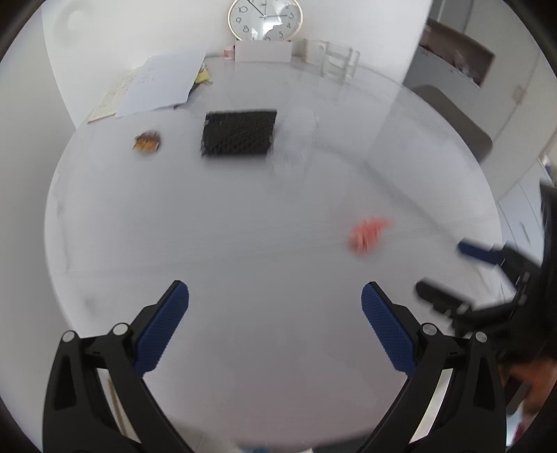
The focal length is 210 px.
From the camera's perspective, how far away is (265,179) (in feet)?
0.995

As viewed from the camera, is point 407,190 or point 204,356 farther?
point 407,190

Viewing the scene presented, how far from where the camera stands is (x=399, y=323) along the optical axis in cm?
7.2

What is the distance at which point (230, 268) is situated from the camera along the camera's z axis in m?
0.235

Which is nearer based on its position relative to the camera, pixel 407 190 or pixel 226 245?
pixel 226 245

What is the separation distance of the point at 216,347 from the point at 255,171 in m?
0.238

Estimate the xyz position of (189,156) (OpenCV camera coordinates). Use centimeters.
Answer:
(-13.7, -11.3, 31.5)

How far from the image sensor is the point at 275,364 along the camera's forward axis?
0.189 metres

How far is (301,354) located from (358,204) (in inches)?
8.58

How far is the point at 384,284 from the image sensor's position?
0.241m

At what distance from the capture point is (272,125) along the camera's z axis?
31.5cm

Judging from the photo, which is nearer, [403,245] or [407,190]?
[403,245]

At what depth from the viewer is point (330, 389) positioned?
177mm

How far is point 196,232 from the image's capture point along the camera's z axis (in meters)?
0.253

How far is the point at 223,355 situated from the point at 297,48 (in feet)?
3.023

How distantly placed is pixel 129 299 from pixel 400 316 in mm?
263

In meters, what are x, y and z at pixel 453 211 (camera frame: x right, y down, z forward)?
(0.363, -0.032, 0.321)

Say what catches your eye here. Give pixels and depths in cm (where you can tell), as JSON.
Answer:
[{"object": "pink scrap", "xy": [367, 231], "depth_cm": 25.6}, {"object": "black mesh mat", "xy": [238, 132]}, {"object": "small brown snack wrapper", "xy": [147, 140], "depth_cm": 30.2}]
